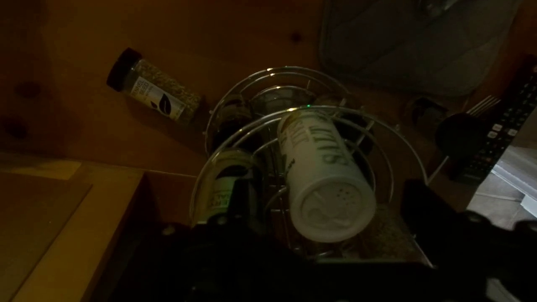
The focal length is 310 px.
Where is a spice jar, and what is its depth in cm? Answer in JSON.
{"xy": [136, 79], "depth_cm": 30.2}
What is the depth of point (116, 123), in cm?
36.3
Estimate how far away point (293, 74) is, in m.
0.35
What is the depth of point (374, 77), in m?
0.35
